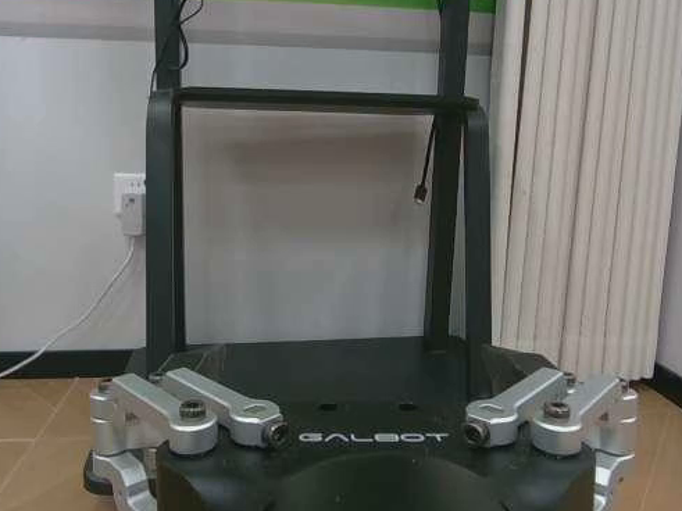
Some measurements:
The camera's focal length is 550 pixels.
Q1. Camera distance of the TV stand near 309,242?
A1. 45.8 in.

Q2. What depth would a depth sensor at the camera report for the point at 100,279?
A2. 43.9 in.

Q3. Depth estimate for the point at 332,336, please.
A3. 47.9 in.

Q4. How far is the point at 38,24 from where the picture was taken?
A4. 38.7 in.

